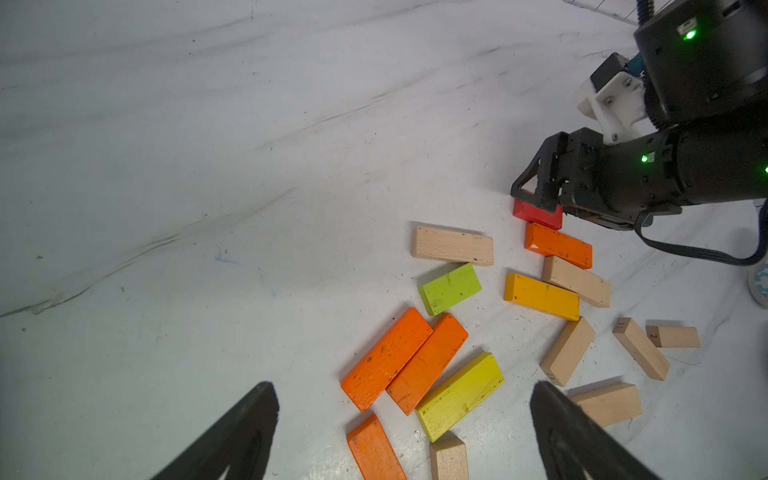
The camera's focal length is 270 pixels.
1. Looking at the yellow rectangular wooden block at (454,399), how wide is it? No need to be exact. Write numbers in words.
Three centimetres
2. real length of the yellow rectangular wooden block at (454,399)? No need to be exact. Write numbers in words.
Nine centimetres
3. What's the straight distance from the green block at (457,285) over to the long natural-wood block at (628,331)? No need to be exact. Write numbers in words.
Twenty-three centimetres
